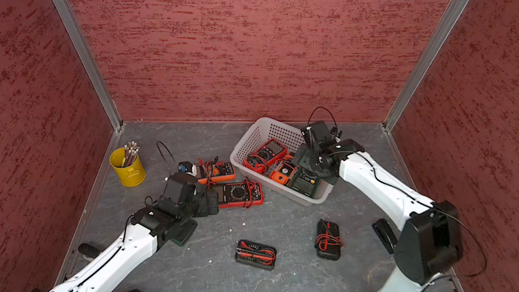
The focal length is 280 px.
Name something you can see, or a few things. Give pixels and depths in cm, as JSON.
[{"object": "yellow metal pen cup", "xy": [133, 175], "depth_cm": 97.2}, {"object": "pens in cup", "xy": [131, 148], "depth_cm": 91.2}]
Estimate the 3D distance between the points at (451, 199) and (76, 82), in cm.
129.5
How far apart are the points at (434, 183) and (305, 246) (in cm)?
51.9
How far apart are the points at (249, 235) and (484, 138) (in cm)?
72.7
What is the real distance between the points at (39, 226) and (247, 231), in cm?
60.1
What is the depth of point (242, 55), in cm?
101.1
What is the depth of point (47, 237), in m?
0.83
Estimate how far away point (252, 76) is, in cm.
108.7
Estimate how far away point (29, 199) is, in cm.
75.4
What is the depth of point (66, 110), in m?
0.92
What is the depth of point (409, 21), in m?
0.93
